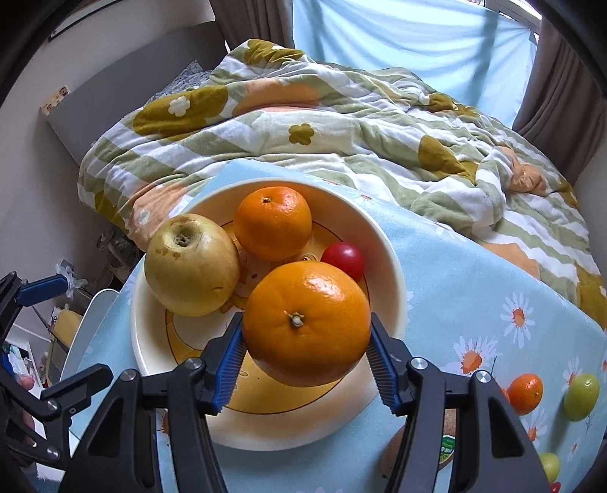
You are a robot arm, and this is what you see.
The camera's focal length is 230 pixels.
(1) Which has more distance from the camera: the red cherry tomato near [344, 255] or the bed quilt near [378, 132]?
A. the red cherry tomato
B. the bed quilt
Solution: B
(2) Which has more distance from the camera: the big orange near [306, 324] or the bowl?
A. the big orange
B. the bowl
Solution: B
(3) Would a 2 cm slot accommodate the big orange near [306, 324] widthwise?
A. Yes
B. No
Solution: B
(4) Taking depth into account, what's the distance between the big orange near [306, 324] and the bowl near [266, 415]?
A. 16.5 cm
B. 9.4 cm
Solution: B
